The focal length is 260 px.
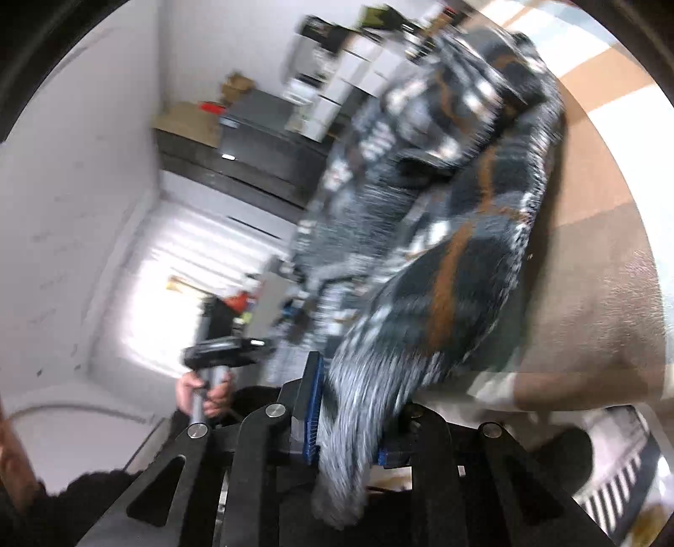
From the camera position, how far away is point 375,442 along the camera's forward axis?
72 mm

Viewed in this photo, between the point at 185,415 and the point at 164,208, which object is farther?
the point at 164,208

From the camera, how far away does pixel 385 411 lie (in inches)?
3.08

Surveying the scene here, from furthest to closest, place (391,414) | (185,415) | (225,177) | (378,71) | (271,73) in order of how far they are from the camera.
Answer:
1. (225,177)
2. (271,73)
3. (378,71)
4. (185,415)
5. (391,414)

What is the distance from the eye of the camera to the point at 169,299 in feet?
8.788

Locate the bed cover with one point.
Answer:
[599, 295]

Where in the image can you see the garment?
[456, 273]

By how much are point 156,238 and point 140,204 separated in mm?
505

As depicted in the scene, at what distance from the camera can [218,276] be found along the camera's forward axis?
9.976ft

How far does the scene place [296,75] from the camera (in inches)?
61.13

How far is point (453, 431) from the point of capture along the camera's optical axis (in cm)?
7.0

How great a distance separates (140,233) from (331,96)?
2847 mm

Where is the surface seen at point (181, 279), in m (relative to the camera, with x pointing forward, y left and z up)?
(2.802, 1.918, -0.044)

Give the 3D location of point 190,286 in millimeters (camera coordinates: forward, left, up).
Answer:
(2840, 1805, -135)

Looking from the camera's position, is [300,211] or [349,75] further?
[300,211]

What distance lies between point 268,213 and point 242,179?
55.4cm

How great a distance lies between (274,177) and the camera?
227.3cm

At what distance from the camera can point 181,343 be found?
2.619 metres

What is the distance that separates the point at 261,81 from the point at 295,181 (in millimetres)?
992

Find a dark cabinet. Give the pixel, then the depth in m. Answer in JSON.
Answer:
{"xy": [261, 138], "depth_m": 1.772}
